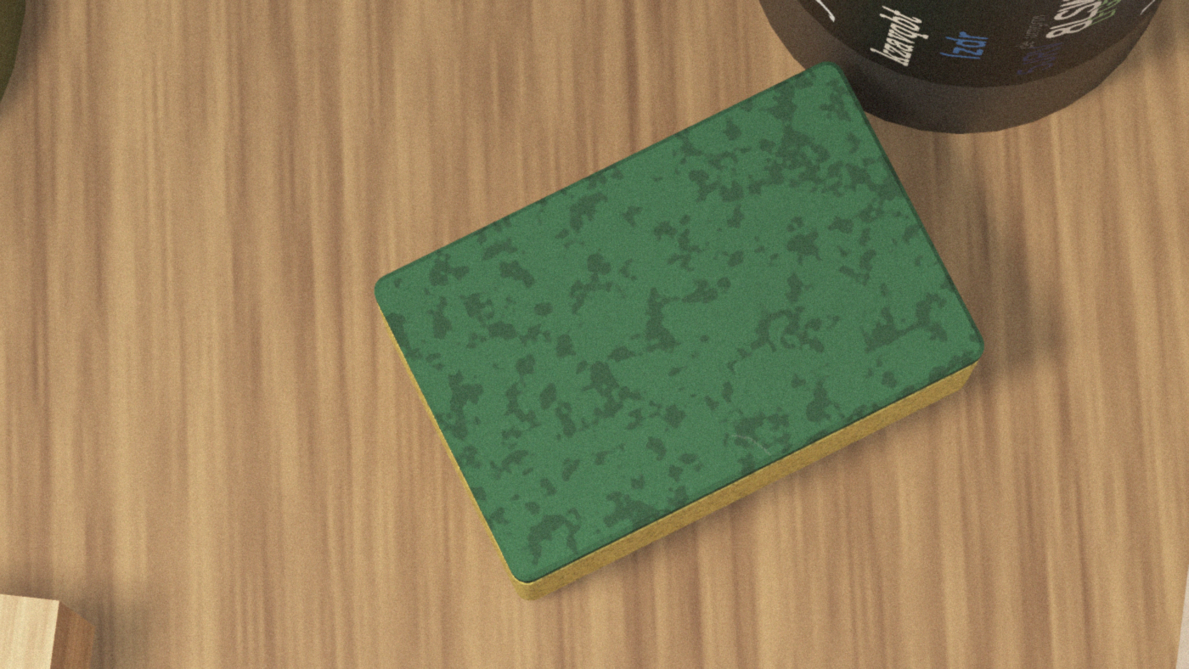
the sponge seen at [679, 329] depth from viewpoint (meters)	0.720
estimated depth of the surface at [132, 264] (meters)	0.762
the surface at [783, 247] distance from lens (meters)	0.722
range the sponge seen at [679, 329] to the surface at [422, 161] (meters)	0.077
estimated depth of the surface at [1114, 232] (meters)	0.763
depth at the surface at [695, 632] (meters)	0.749
